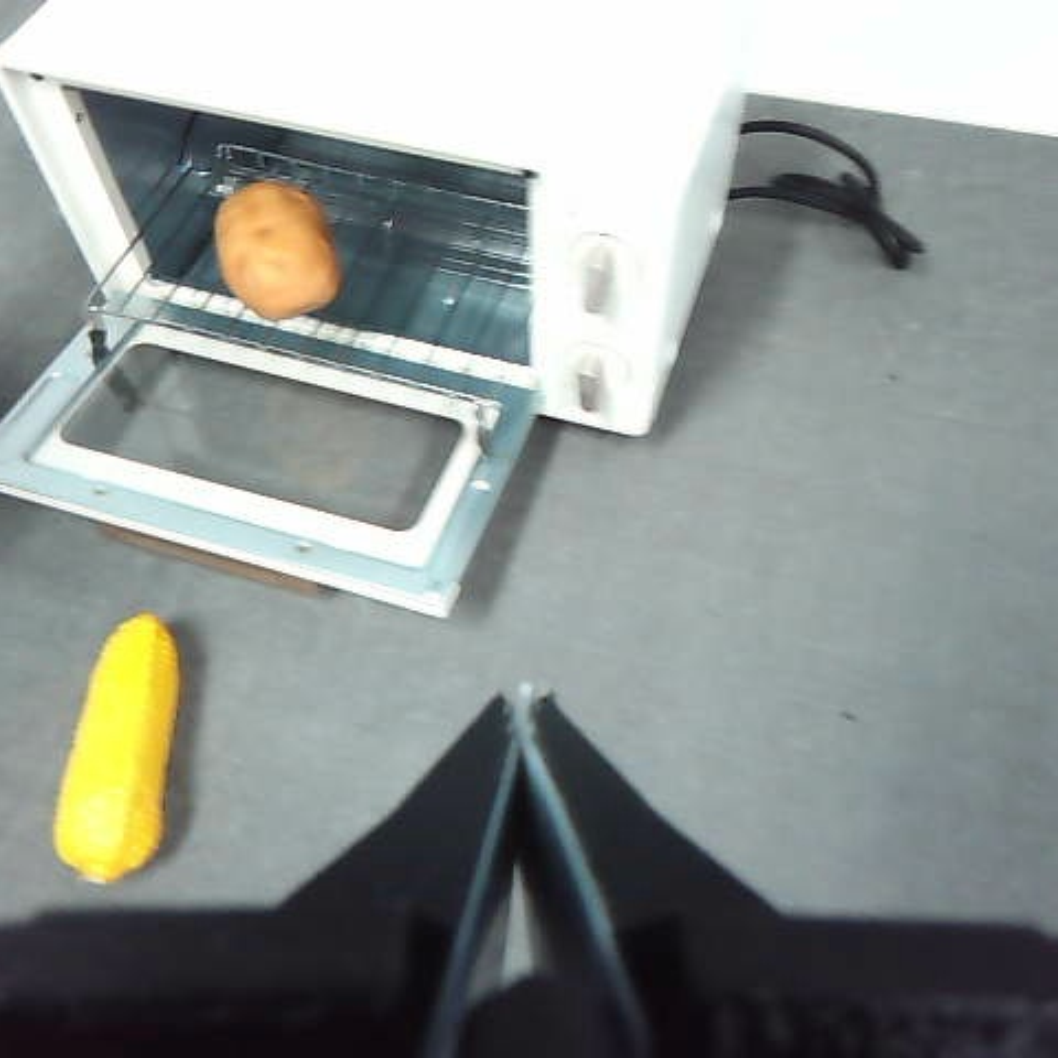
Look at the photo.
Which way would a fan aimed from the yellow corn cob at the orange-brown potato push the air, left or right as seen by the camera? Right.
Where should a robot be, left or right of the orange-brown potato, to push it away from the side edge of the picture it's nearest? Left.
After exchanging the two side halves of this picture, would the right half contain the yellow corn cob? Yes.
